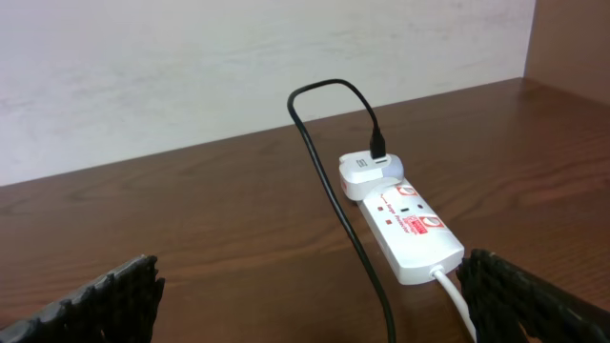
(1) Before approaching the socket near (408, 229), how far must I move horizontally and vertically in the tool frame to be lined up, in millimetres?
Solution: Right 100 mm; down 102 mm.
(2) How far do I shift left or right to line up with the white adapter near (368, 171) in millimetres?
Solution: Right 70 mm.
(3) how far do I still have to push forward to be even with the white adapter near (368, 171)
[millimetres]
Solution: 234 mm.
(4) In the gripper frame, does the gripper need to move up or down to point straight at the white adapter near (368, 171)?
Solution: Down.
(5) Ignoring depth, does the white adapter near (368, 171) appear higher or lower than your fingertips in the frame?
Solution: Higher.
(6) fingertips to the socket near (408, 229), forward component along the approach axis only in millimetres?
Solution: 173 mm.
